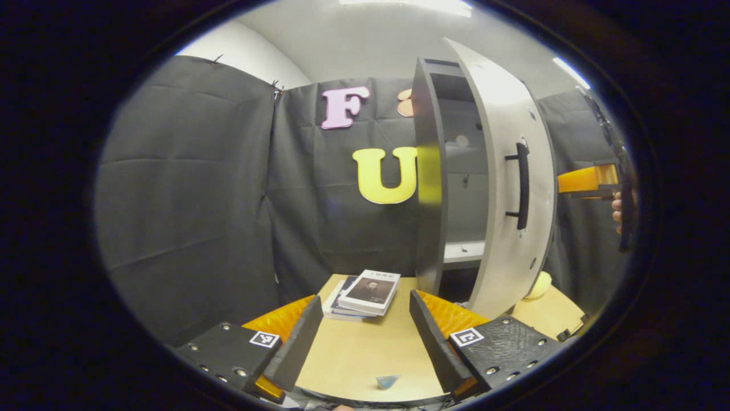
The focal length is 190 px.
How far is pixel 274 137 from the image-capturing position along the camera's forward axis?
93.9cm

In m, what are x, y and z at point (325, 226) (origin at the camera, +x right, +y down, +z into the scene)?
(-0.211, 0.115, 0.959)

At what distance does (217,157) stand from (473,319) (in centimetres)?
104.2

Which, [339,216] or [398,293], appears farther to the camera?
[339,216]

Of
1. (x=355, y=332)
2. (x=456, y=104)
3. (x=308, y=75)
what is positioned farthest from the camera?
(x=308, y=75)

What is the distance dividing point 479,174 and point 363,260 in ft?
2.481

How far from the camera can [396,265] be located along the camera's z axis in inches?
36.88

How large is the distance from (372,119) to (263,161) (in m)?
0.684

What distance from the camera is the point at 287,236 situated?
37.10 inches

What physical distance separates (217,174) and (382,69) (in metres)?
2.533

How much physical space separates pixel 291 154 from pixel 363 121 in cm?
45.9

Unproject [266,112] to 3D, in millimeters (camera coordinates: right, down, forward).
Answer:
(-644, -708, 908)

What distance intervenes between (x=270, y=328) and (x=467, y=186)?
78.1 cm

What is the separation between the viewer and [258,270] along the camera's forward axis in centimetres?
78.9

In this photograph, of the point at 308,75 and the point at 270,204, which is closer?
the point at 270,204

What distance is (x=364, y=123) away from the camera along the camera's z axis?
935 mm

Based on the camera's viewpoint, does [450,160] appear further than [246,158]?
No

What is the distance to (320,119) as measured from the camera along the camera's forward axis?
0.949m

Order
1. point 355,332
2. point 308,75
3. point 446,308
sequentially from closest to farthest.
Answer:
point 446,308
point 355,332
point 308,75

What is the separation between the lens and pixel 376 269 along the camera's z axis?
95.6 cm

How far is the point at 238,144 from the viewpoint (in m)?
0.757

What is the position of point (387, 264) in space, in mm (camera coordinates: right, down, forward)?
(125, 349, 943)

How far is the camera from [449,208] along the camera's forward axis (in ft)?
2.244
